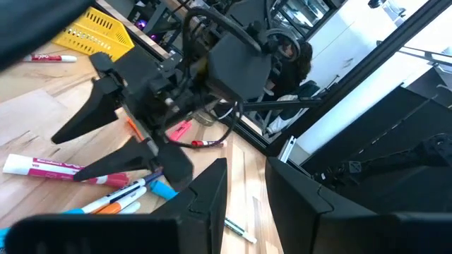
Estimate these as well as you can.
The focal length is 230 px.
Question: With image rows numbered from the top starting at zero, is the row number of the orange marker at <118, 205> larger than that of the pink marker at <21, 165>?
Answer: yes

Question: False or true: from the camera, it is false that the pink marker at <21, 165> is left of the orange marker at <118, 205>?
Answer: false

Question: If you were moving the pink marker at <21, 165> instead, would you move it left or right, as the camera sees it, to put it dead centre?
Answer: right

Question: Taking rightward in the camera view as positive, is the sideways position of the orange marker at <118, 205> minus that of the gripper negative or positive?
Answer: negative

